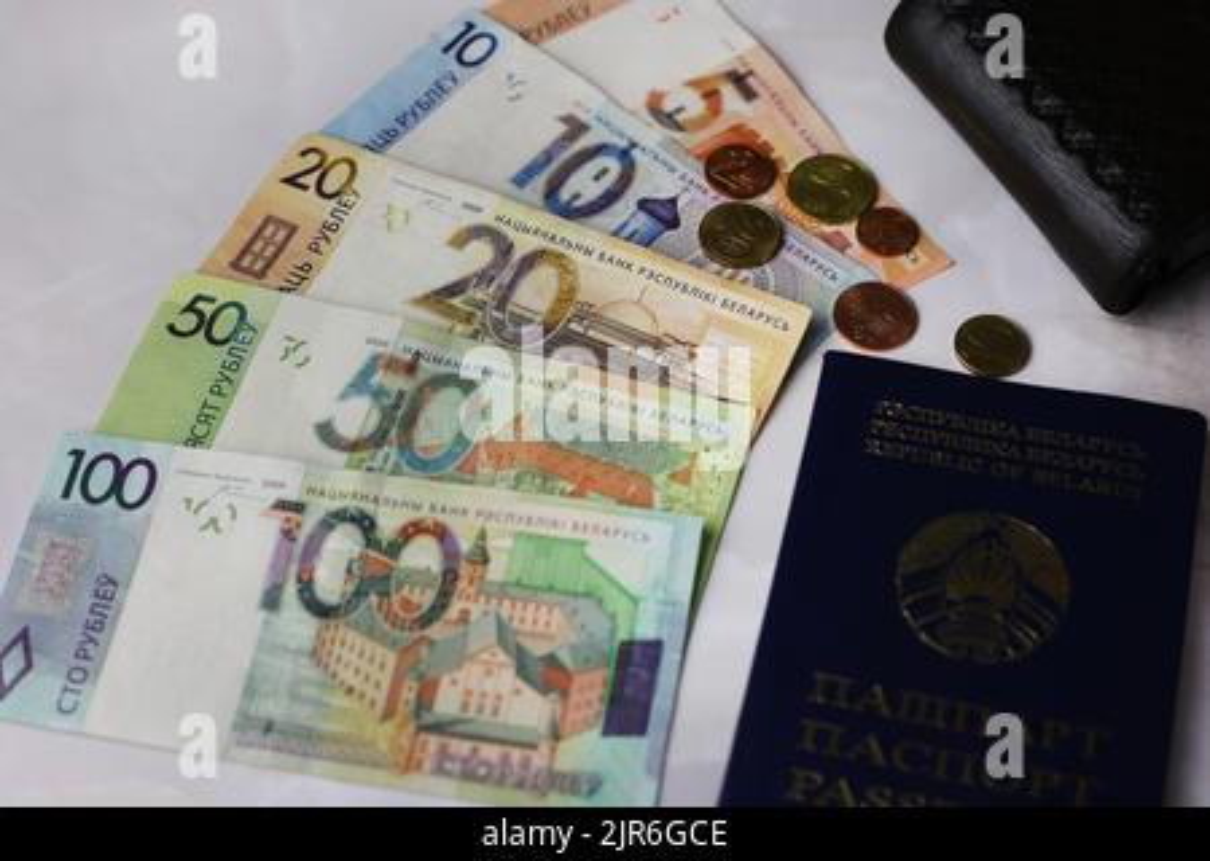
[request] 0.96 cm of clearance, enough for the coin at x=832, y=189?
(1) Yes
(2) No
[reply] (2)
[request] How far back from the lens is the green banknote at x=420, y=404?
(1) 51.5 cm
(2) 28.2 cm
(3) 94.0 cm
[reply] (1)
[request] The green banknote at x=420, y=404 length?
(1) 9.8 cm
(2) 14.7 cm
[reply] (2)
